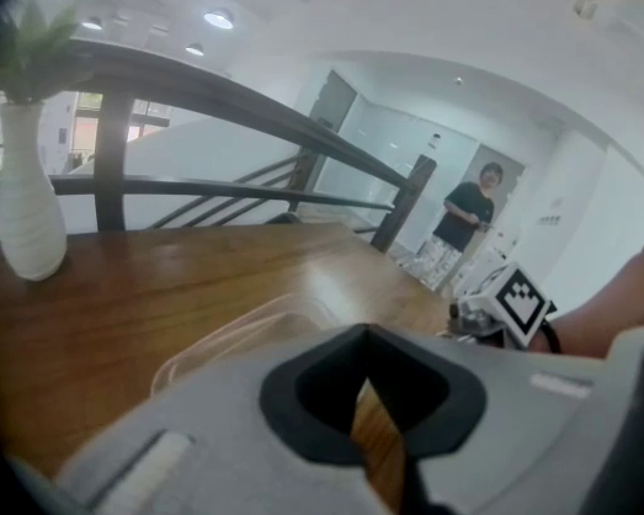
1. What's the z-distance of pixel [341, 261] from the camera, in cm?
approximately 49.6cm
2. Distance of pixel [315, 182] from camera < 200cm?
no
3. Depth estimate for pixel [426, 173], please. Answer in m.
approximately 1.376m
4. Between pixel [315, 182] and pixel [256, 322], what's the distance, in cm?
approximately 416.2cm
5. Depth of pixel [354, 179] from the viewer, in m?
approximately 3.611m
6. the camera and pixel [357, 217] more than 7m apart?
no
